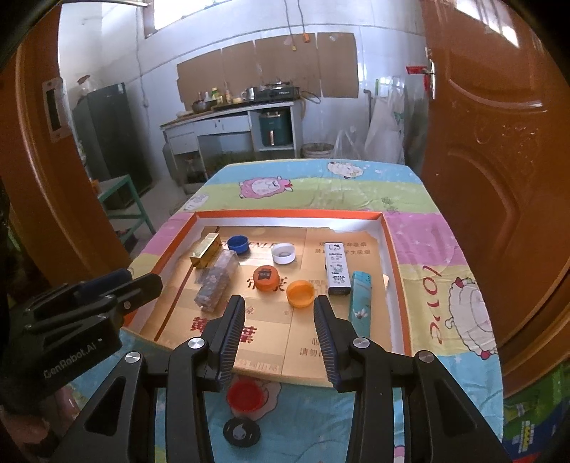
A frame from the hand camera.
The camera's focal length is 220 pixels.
Prompt: Which has more distance from the camera: the open orange cap located at (300, 292) or the red cap located at (245, 394)? Answer in JSON.
Response: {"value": "open orange cap"}

Prompt: I need to know which is nearer the camera, the white Hello Kitty case located at (336, 267) or the teal lighter located at (359, 303). Answer in JSON.
Response: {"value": "teal lighter"}

Prompt: i wonder if the open orange cap located at (300, 292) is wider than 2 inches
Answer in JSON.
Response: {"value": false}

Prompt: Could you work out the distance between the white Hello Kitty case located at (336, 267) and the red cap located at (245, 394) (inches)? A rough figure will do. Answer in JSON.
Response: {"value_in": 7}

